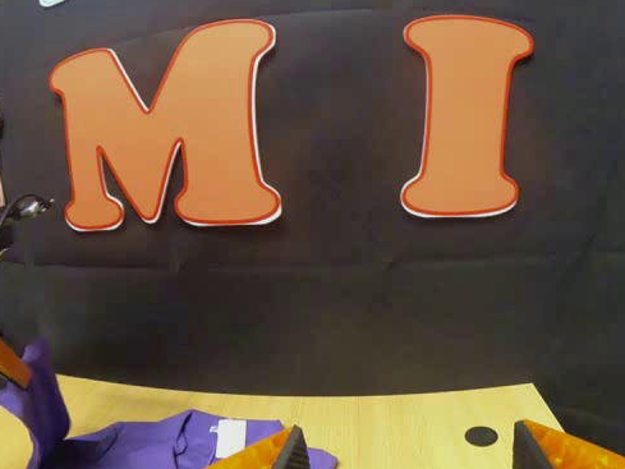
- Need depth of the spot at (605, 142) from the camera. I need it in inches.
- 18 in
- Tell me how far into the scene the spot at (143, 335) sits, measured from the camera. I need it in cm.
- 67 cm
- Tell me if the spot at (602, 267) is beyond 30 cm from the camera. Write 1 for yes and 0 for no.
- 1
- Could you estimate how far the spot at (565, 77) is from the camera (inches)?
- 17 in
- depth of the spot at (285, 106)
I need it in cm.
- 49 cm
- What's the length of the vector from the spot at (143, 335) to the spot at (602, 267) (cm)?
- 78 cm
